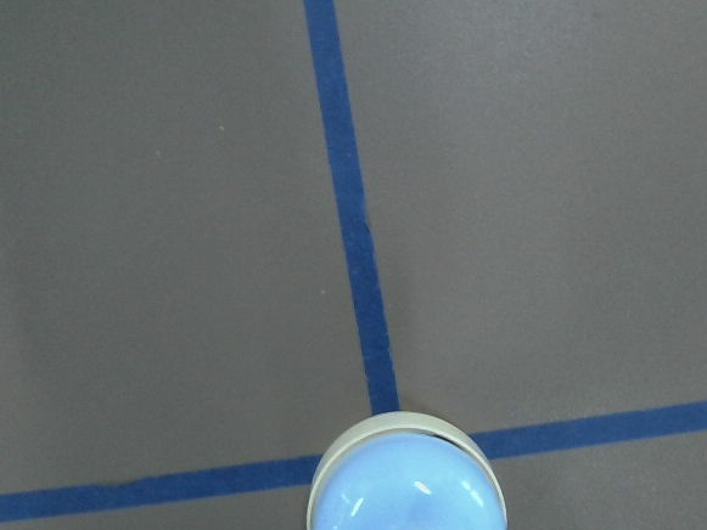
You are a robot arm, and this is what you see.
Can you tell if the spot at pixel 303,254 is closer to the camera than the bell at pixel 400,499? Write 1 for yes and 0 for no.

0

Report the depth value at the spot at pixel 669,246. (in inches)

Around 7.4 inches.

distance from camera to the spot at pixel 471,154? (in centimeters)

Around 19.0 centimeters.

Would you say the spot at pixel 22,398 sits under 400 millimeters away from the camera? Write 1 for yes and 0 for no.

1

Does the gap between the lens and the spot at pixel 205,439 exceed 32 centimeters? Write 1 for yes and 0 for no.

0

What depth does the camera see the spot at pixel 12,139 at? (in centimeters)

Around 19.5 centimeters.

